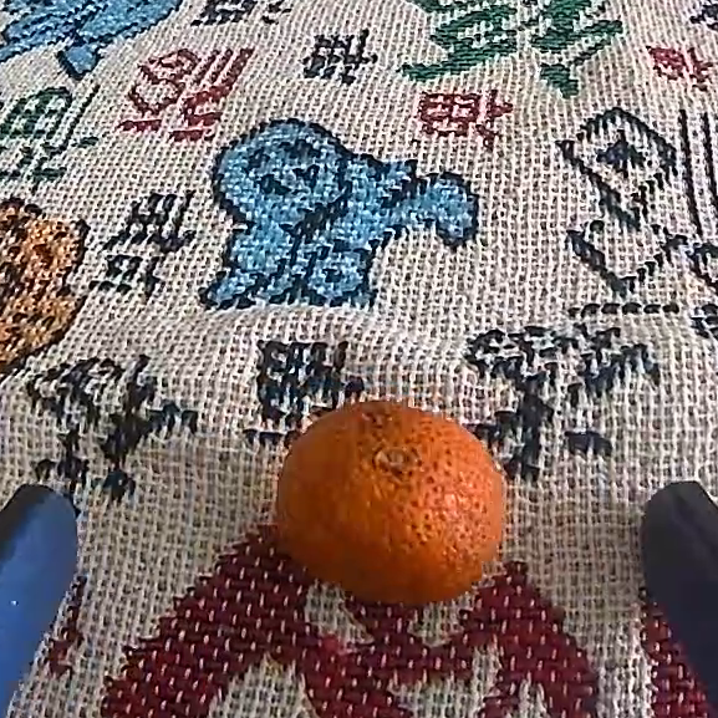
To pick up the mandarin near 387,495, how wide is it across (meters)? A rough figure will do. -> Close to 0.03 meters.
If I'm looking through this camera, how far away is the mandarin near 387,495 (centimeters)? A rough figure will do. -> The mandarin near 387,495 sits about 9 centimeters away.
